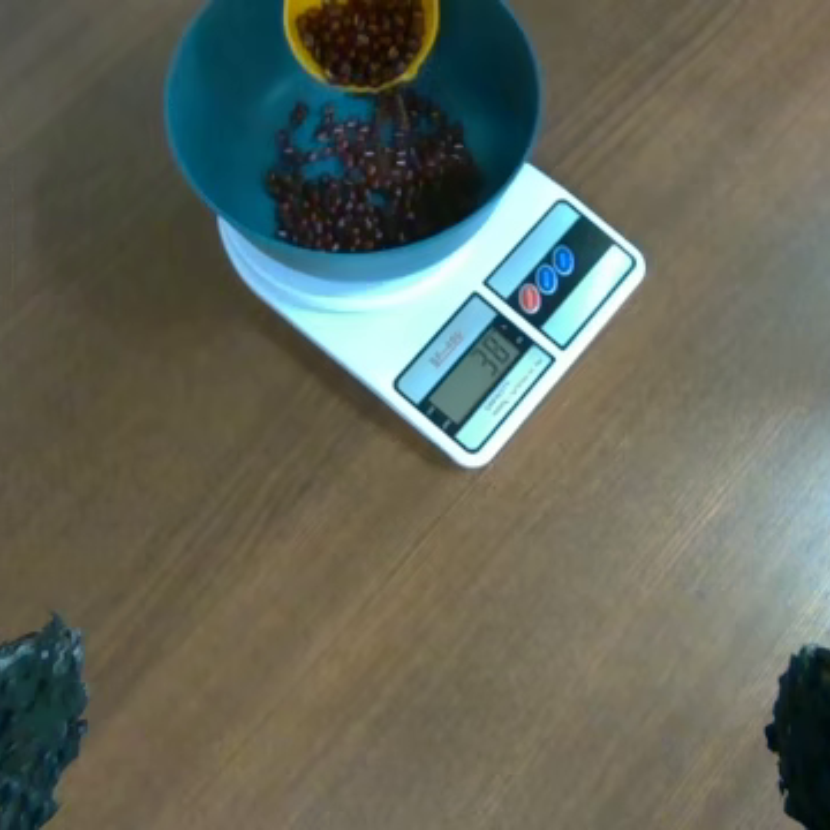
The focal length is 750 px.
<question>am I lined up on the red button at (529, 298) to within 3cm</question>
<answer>Nope</answer>
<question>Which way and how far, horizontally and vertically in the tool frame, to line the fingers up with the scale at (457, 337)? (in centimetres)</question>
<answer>The in-plane displacement from the gripper axis to the scale at (457, 337) amounts to 0.8cm to the right and 6.3cm down.</answer>
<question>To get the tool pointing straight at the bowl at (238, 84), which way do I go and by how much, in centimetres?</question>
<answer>The sideways and vertical offset from the gripper's axis to the bowl at (238, 84) is 10.2cm to the left and 5.8cm up.</answer>
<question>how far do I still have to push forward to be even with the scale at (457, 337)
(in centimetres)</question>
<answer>The scale at (457, 337) lies ahead of the gripper tips, along the gripper axis, by 29.8cm.</answer>
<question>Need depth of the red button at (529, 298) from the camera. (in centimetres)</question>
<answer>The z-distance from the camera to the red button at (529, 298) is 39.8cm.</answer>
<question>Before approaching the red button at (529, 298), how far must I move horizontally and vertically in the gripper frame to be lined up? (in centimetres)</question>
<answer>To line the gripper up with the red button at (529, 298) in its own frame, it should move 4.6cm to the right and 4.6cm down.</answer>
